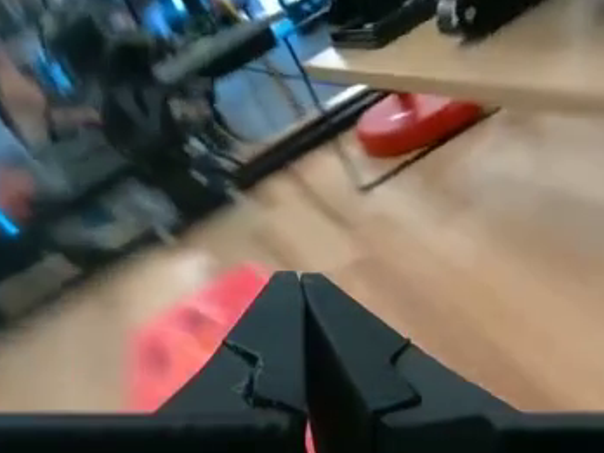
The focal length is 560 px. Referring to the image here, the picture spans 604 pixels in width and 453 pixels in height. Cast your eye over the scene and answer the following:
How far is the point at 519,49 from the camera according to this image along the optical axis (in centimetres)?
28.8

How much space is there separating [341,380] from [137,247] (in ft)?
2.482

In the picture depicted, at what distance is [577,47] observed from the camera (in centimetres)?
25.4

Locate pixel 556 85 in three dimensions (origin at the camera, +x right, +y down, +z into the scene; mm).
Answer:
(102, -57, 233)

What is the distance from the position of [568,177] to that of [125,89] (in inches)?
17.86

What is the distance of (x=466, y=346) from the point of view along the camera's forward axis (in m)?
0.349

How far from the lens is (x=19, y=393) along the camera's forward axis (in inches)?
22.77

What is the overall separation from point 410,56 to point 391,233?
0.172 meters

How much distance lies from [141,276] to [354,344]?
2.180 ft

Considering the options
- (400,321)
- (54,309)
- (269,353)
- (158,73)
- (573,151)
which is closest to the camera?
(269,353)

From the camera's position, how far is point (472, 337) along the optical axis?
0.351m

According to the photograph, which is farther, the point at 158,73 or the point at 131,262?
the point at 131,262

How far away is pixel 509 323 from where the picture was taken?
348mm

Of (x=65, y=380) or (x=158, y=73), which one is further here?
(x=158, y=73)

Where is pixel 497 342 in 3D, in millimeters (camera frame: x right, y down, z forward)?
(112, 67, 338)

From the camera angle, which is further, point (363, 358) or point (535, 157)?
point (535, 157)

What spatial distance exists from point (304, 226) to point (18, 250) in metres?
0.467

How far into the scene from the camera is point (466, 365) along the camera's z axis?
0.335 meters

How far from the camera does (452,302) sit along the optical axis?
15.23 inches

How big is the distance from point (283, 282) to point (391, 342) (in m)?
0.029

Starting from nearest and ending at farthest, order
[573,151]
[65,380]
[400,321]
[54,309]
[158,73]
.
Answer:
[400,321], [573,151], [65,380], [158,73], [54,309]

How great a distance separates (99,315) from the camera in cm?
65.8

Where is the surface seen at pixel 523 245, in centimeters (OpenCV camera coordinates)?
(15.2, 1.3, 40.4)
